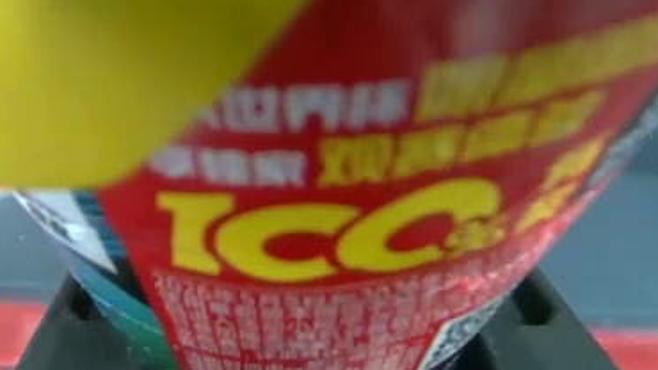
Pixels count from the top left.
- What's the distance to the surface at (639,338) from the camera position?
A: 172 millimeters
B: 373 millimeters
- B
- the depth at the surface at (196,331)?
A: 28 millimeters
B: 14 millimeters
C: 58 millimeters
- C
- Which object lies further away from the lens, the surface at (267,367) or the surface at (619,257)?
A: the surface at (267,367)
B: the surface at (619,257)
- B
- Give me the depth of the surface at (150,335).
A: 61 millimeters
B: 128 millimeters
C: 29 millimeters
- A
